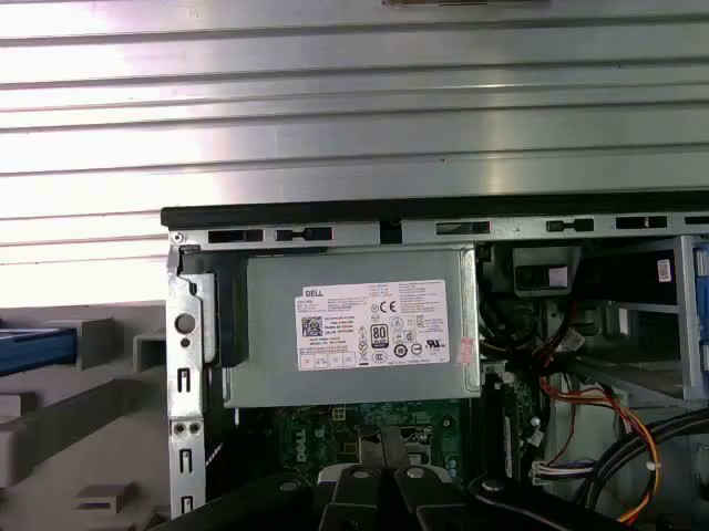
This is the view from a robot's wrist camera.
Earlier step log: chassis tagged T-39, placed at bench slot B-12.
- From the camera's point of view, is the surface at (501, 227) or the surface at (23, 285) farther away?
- the surface at (23, 285)
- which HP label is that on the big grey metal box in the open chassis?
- It's a Dell label, not HP.
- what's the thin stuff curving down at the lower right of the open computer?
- Those are cables, including orange, yellow and black ones.
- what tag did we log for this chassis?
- T-39
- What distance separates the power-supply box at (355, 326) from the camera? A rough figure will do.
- ~222 mm
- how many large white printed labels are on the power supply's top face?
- There's one large white label.
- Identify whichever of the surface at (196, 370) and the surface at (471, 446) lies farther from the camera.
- the surface at (471, 446)
